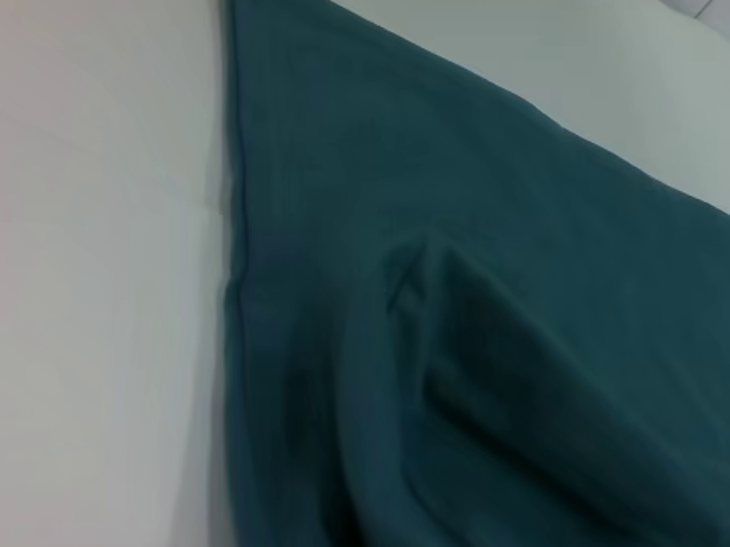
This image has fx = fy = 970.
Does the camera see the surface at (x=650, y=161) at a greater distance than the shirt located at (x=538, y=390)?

Yes

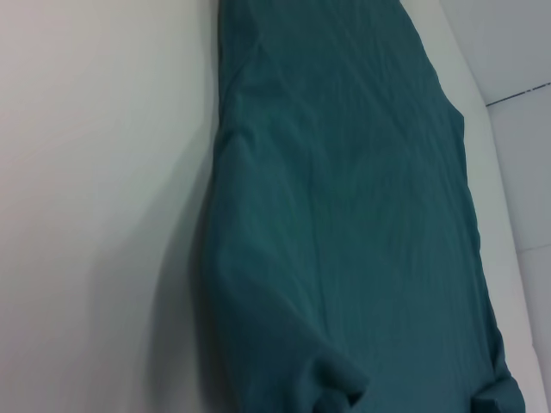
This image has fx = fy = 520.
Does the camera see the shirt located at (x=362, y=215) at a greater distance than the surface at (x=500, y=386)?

No

